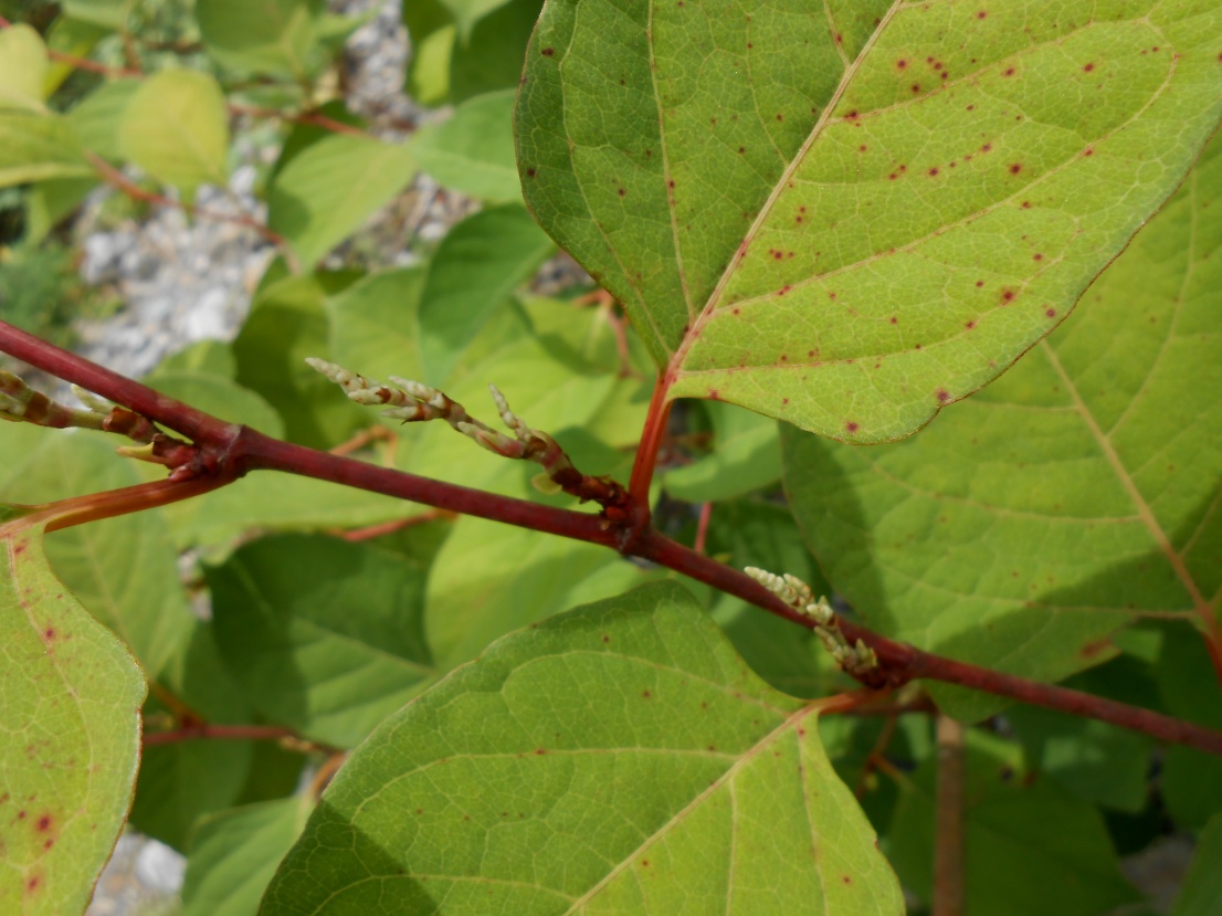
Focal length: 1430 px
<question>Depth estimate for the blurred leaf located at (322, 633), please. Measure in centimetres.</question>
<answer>31.4 centimetres</answer>
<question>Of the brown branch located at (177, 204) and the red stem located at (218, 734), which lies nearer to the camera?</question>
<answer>The red stem</answer>
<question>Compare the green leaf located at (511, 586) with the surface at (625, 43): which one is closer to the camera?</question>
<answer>The surface at (625, 43)</answer>
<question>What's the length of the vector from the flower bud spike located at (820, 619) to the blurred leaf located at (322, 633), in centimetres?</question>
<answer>15.1 centimetres</answer>
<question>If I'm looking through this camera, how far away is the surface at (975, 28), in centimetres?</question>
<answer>18.3 centimetres</answer>
